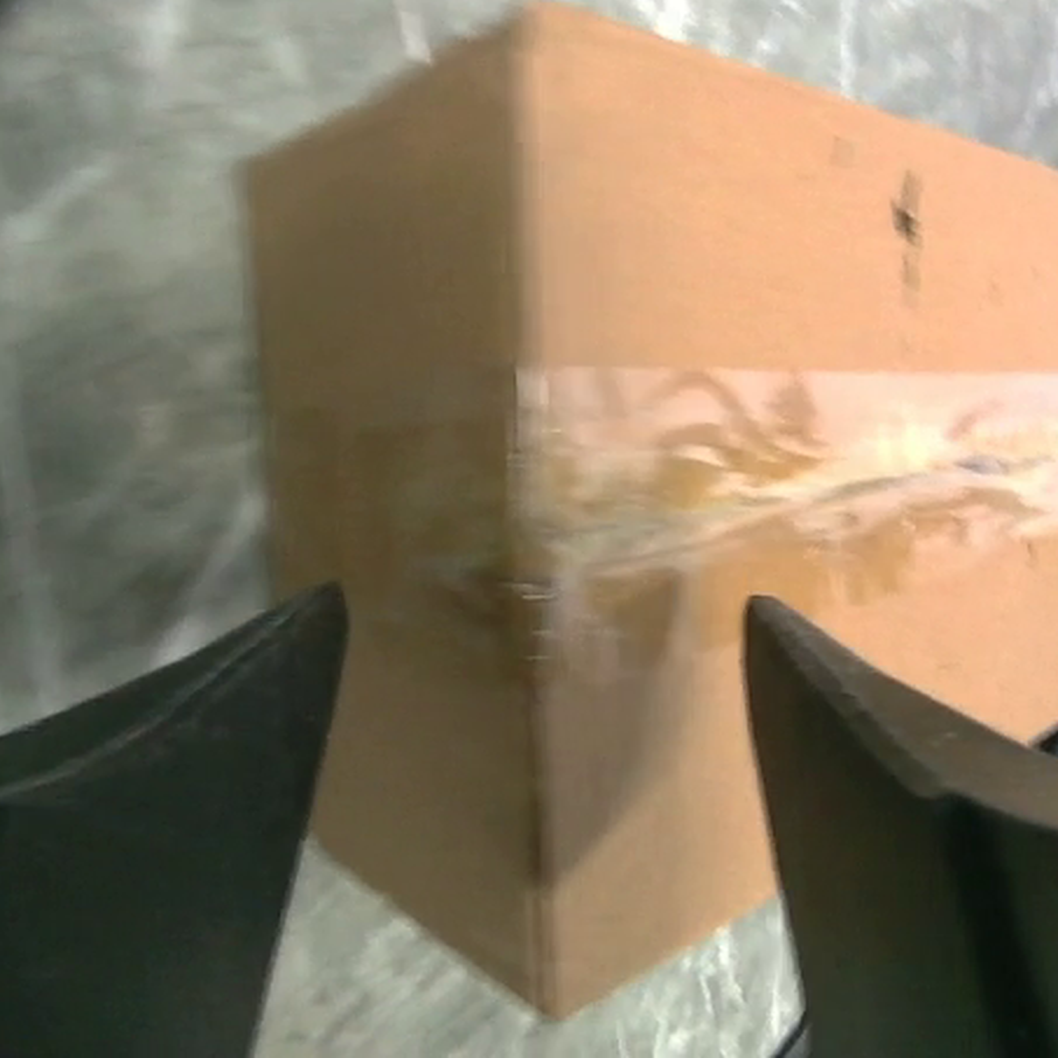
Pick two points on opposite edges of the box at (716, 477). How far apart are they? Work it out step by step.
Physical size: about 16.0 cm
Edges: (686, 48), (748, 910)
Size in the image = sqrt((748 - 686)^2 + (910 - 48)^2) = 864 px
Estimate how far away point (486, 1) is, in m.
0.25
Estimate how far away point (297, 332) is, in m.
0.19
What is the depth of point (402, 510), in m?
0.17
